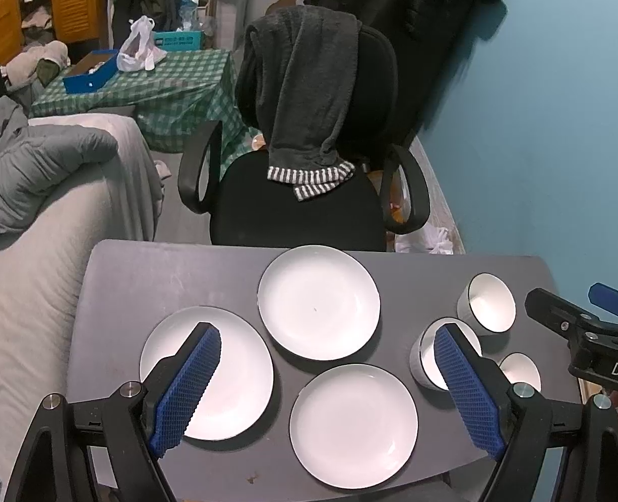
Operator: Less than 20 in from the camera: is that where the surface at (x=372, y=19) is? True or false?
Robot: false
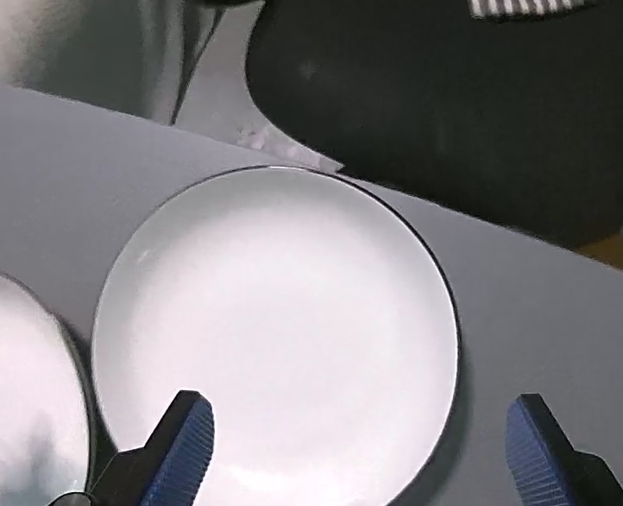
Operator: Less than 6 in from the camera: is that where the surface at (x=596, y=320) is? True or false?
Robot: false
